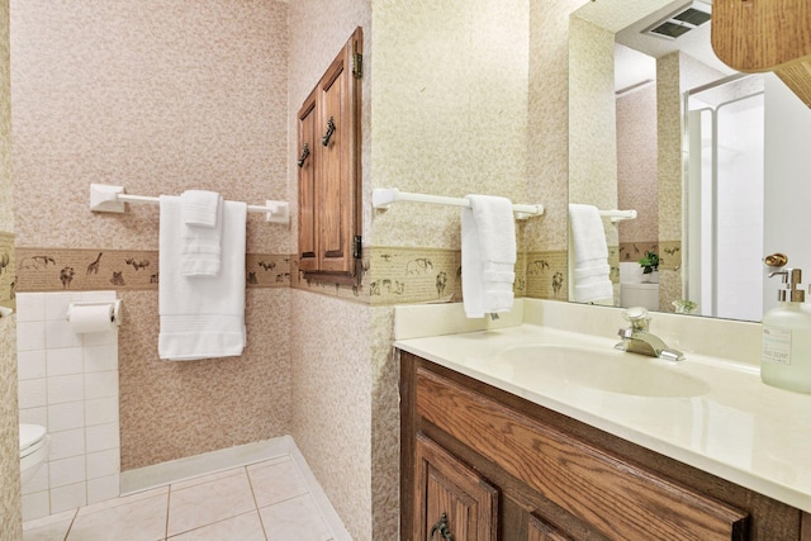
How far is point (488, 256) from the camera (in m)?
1.15
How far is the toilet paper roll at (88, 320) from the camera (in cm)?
155.1
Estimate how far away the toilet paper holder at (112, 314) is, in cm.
161.6
